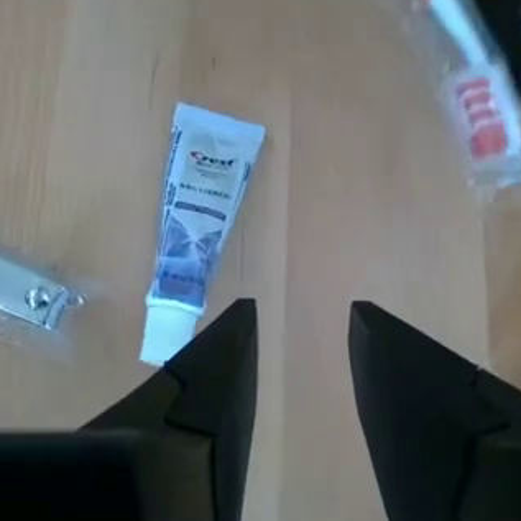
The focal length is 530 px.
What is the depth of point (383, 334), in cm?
8.8
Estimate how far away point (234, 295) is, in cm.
20.5
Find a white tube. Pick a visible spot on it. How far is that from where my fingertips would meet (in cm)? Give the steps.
Where the fingertips would meet: pixel (310, 323), depth ≈ 10.9 cm
White tube: pixel (216, 147), depth ≈ 21.1 cm
Forward = object depth - fingertip depth = 21.1 - 10.9 = 10.2 cm
Right of the fingertips ≈ -2.7 cm
Down from the fingertips ≈ -5.2 cm
Total distance = sqrt(forward^2 + right^2 + down^2) = sqrt(10.2^2 + (-2.7)^2 + (-5.2)^2) = 11.8 cm
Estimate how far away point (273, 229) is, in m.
0.21
